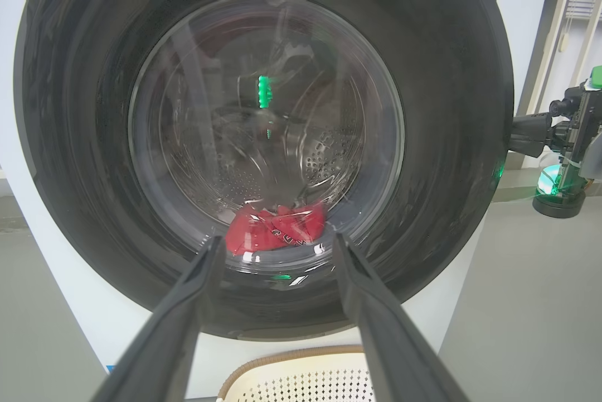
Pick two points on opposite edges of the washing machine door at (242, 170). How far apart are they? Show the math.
True span ≈ 46.8 cm
Edges: (28, 170), (495, 170)
Apparent span = 495 - 28 = 467 px
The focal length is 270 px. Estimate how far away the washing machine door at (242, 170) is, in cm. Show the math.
Distance = focal length * true span / apparent span = 270 * 46.8 / 467 = 27.1 cm
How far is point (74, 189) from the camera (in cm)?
28.2
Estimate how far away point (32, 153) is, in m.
0.24
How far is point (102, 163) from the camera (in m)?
0.29
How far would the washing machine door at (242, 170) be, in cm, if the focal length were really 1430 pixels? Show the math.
Distance = focal length * true span / apparent span = 1430 * 46.8 / 467 = 143.3 cm
